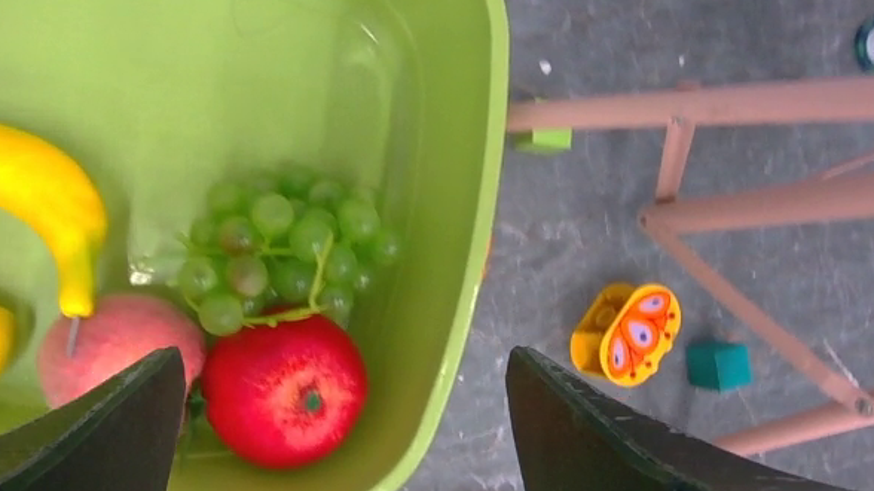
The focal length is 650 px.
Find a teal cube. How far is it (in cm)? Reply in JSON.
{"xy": [717, 360], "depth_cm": 39.1}
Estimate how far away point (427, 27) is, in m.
0.313
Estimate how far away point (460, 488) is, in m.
0.378
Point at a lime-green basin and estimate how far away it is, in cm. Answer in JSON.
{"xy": [205, 48], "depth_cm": 32.9}
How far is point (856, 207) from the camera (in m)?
0.259
